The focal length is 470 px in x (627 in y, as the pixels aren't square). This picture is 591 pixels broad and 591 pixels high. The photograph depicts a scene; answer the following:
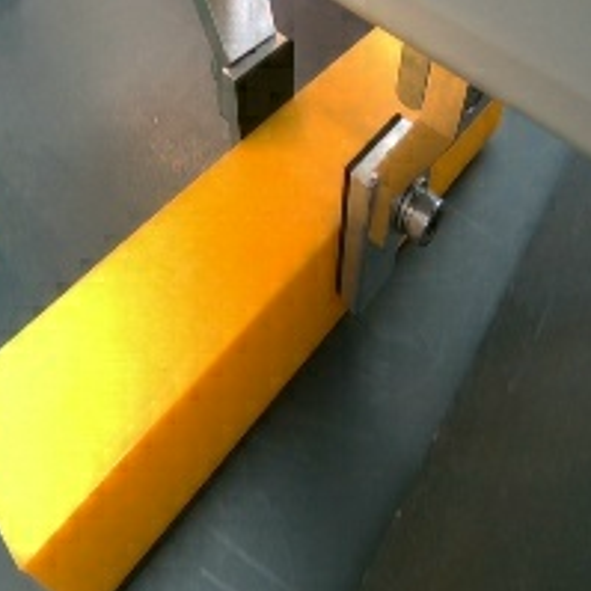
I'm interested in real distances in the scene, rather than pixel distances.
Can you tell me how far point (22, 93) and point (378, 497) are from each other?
194 mm

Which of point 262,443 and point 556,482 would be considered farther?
point 262,443

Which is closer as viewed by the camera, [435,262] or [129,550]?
[129,550]

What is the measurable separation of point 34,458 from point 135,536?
0.029 metres

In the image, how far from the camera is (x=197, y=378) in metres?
0.098

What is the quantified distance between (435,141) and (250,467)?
8.3 cm

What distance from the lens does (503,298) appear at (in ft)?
0.544

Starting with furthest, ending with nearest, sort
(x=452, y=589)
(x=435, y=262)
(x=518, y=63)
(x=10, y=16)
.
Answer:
(x=10, y=16) → (x=435, y=262) → (x=452, y=589) → (x=518, y=63)

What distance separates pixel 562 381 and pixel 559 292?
3.0 centimetres

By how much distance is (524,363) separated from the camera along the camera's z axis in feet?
0.425

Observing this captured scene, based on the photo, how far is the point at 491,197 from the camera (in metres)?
0.188

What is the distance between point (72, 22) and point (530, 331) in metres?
0.226

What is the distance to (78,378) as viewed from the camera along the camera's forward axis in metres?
0.098

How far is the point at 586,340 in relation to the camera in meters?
0.121

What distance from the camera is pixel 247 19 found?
0.129m

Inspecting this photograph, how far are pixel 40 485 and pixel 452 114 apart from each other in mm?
102

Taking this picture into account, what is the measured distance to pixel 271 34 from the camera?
0.134 meters

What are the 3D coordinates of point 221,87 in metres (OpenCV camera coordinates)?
(-0.022, -0.045, 0.136)

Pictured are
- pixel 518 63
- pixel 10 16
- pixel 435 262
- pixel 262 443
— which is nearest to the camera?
pixel 518 63

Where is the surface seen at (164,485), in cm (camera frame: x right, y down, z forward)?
(-3.1, 3.4, 10.7)

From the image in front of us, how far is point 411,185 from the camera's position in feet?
0.347

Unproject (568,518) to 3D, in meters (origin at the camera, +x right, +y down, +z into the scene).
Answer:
(0.056, 0.034, 0.093)
